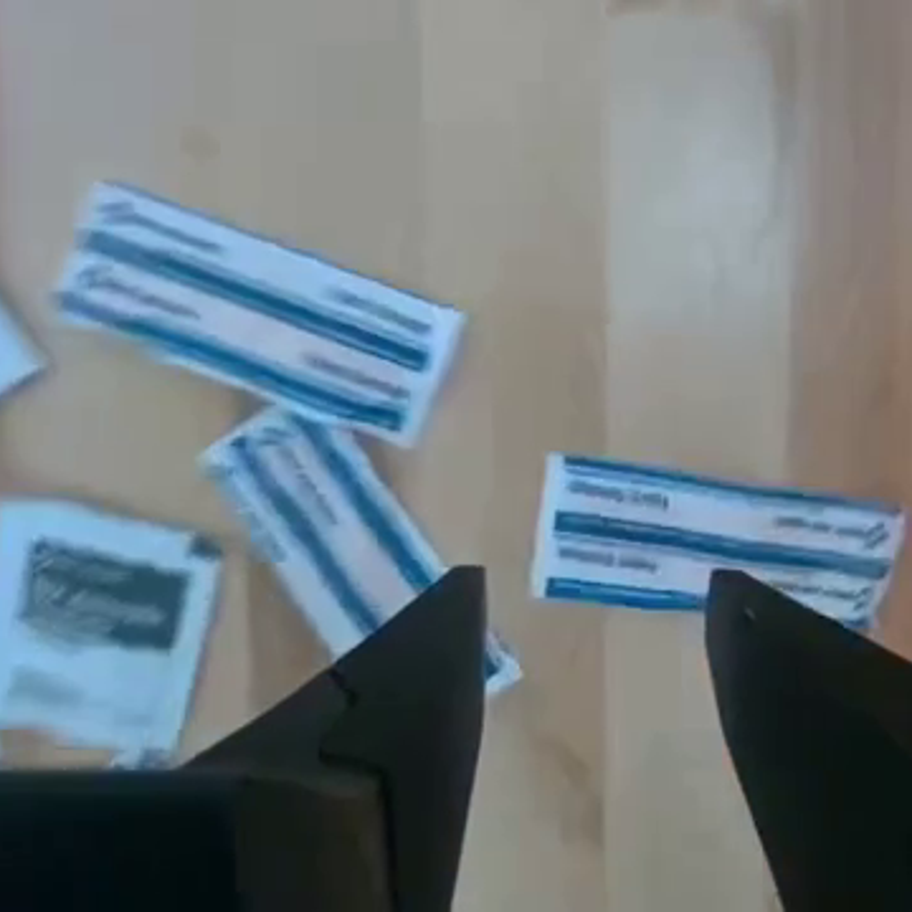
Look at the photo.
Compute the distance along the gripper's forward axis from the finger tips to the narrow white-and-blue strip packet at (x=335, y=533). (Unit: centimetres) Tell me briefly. The narrow white-and-blue strip packet at (x=335, y=533) is 7.8 cm ahead.
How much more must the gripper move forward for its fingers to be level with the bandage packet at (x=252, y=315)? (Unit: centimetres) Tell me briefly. About 9.0 cm, forward only.
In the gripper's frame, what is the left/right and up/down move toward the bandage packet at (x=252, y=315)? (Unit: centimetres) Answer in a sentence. It's 7.1 cm left and 2.1 cm up in the gripper's frame.
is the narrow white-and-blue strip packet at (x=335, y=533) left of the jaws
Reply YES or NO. YES
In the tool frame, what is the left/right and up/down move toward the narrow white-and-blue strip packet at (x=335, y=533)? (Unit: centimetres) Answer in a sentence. It's 5.4 cm left and 2.8 cm down in the gripper's frame.
